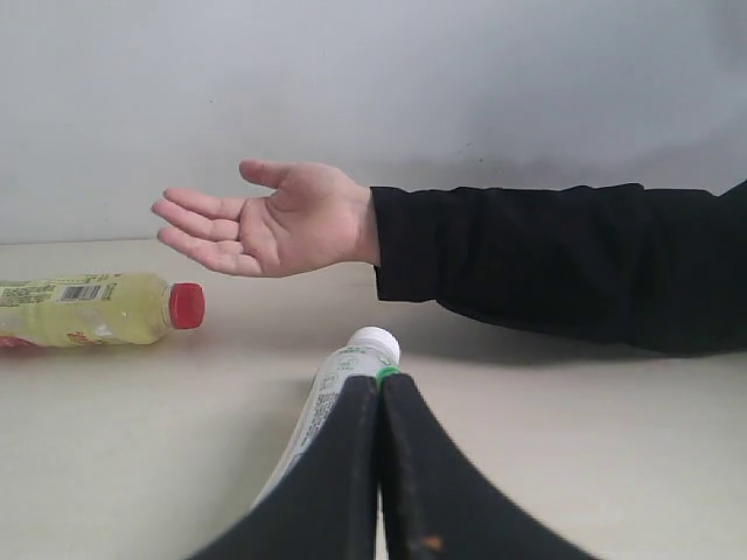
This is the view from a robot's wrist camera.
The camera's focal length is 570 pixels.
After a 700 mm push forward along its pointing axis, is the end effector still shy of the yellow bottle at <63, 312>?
nope
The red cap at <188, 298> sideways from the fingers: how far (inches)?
left 6.1 in
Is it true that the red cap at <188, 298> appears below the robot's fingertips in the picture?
nope
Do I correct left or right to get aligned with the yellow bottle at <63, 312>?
left
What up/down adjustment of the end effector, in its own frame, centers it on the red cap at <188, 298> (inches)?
down 5.2 in
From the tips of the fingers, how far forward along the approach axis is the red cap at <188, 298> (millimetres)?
about 354 mm
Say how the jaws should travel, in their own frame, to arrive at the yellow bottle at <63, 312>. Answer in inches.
left 9.9 in, down 5.4 in, forward 13.2 in
